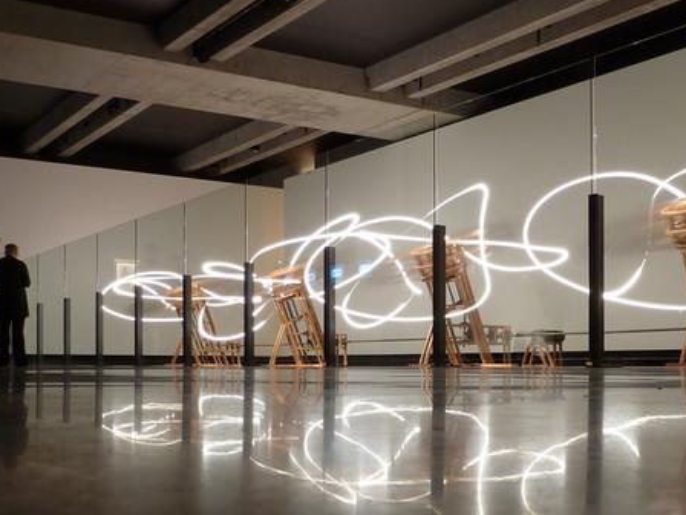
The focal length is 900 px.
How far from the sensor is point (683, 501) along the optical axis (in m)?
0.44

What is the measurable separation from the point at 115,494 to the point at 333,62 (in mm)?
10692

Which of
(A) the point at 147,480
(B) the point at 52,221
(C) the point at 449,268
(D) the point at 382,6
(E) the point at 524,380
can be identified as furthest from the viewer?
(B) the point at 52,221

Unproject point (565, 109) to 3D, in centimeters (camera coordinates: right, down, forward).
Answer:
(134, -89, 546)

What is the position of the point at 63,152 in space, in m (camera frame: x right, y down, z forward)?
(-4.46, -1.67, 14.37)

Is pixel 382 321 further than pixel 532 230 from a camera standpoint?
Yes

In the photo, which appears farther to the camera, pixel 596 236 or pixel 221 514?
pixel 596 236

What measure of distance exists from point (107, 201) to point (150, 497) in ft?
49.9

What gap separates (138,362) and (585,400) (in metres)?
9.10

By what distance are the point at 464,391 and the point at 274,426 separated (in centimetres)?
115

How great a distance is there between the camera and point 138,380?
3.10 m

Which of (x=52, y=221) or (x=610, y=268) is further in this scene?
(x=52, y=221)

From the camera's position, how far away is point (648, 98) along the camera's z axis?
632 centimetres

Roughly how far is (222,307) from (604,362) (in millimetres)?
4888

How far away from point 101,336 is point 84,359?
1.38ft

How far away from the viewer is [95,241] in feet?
36.9

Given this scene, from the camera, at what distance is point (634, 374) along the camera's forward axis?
145 inches

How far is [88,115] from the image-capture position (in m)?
12.7

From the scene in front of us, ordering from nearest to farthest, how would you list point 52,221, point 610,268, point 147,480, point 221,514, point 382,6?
point 221,514, point 147,480, point 610,268, point 382,6, point 52,221

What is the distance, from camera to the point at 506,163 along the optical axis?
5.73 meters

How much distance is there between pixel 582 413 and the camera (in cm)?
124

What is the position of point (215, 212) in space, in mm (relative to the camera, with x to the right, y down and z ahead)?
(-1292, -455, 9093)

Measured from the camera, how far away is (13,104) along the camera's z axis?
1272 cm
